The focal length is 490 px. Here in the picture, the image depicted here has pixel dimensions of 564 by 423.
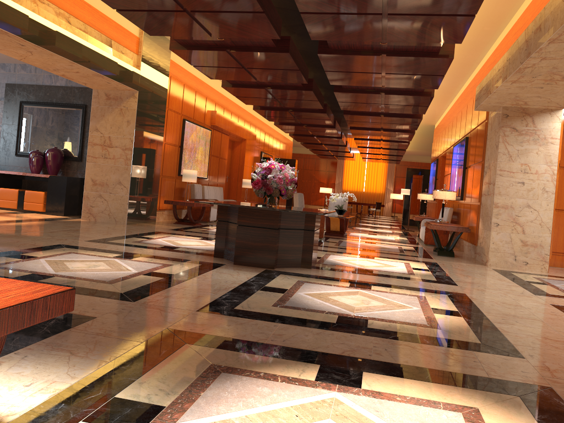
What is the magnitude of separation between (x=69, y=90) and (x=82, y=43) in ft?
12.5

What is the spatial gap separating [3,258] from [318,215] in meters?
3.69

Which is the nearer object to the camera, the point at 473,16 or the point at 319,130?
the point at 473,16

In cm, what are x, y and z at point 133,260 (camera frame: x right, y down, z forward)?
(-172, 80, 566)

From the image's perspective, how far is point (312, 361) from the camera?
278 centimetres

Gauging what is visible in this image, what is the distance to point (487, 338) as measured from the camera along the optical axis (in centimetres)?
362

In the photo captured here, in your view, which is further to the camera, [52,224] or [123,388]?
[52,224]

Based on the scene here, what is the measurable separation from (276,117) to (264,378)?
13244 mm

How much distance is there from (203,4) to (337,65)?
3.08m

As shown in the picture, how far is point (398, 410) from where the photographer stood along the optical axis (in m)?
2.23

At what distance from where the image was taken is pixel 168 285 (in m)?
4.50

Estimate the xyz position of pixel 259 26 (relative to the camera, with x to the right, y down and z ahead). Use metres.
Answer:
(-0.33, -2.37, 7.00)

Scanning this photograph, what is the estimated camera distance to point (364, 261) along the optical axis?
7507 millimetres

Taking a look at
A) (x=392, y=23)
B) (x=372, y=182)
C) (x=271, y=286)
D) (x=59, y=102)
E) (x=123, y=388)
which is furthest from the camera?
(x=372, y=182)

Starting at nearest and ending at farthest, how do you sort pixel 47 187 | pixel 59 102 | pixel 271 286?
pixel 271 286 → pixel 47 187 → pixel 59 102

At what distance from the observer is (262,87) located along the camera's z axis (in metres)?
11.3

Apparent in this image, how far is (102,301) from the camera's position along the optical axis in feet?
12.2

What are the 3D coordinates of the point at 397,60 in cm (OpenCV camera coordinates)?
(191, -217, 807)

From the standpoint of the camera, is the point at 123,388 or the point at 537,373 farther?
the point at 537,373

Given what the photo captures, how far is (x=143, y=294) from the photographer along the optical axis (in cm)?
404

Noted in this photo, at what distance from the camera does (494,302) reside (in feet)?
16.7

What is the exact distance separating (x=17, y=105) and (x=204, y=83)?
471 cm

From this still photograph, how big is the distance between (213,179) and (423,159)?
822 inches
